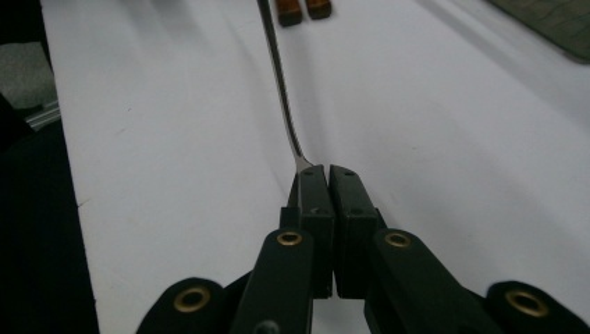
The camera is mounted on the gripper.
Need the farther of the spoon seen at (278, 84) and the white tabletop seen at (451, 139) from the camera.
=> spoon
I need to know which of point (110, 288) and point (203, 85) is farther from the camera.
=> point (203, 85)
Which is nearer to us in this shot, point (409, 248) or point (88, 253)?
=> point (409, 248)
Determine whether point (487, 162) is positioned farther from the camera than point (61, 156). Return a boolean.
=> False
In this image, is point (227, 159) over 0.09m away from the camera? Return a boolean.
=> True
